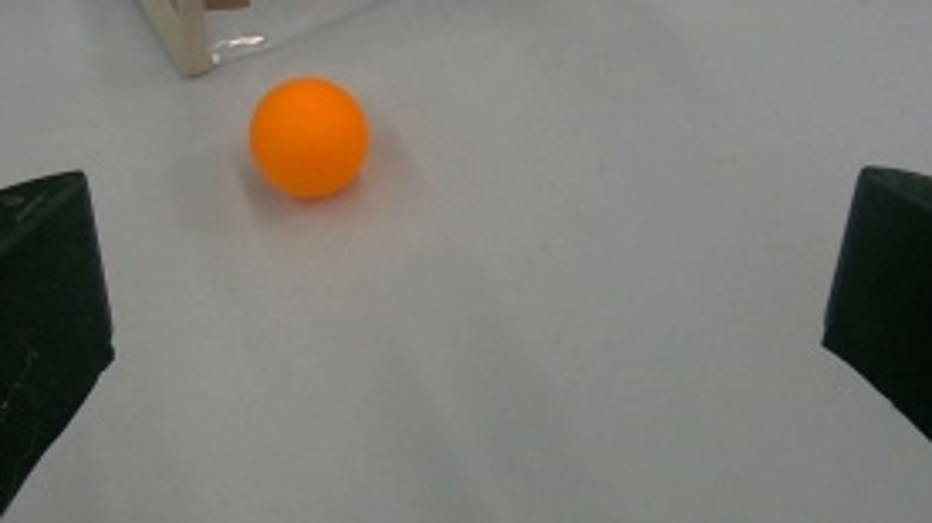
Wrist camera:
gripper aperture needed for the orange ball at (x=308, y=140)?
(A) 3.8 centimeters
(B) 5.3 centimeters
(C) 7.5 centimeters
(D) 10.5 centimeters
(A)

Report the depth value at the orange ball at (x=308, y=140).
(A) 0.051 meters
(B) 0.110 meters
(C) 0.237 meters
(C)

